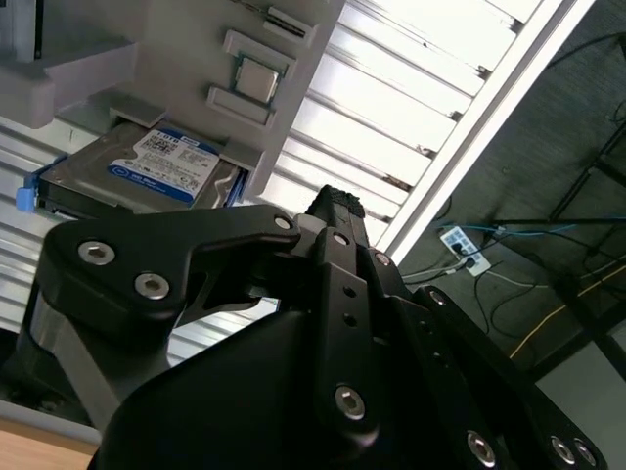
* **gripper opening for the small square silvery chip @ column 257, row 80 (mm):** 34
